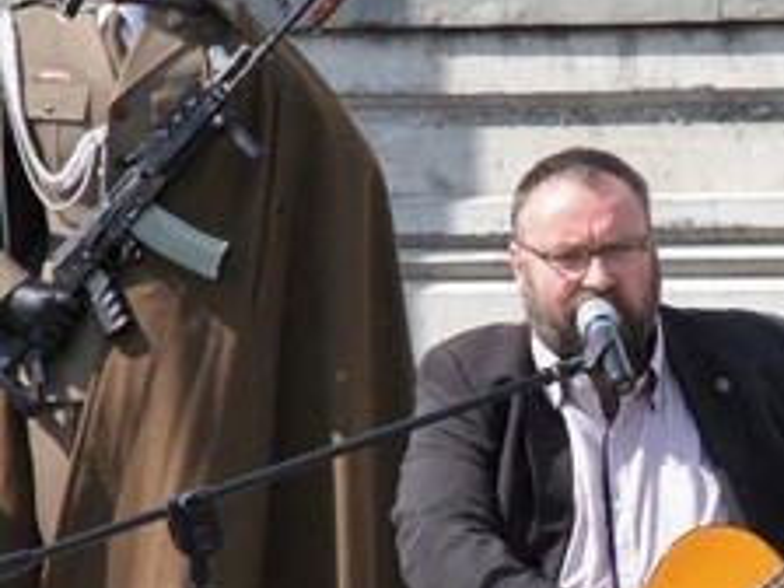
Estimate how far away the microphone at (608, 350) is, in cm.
995.9
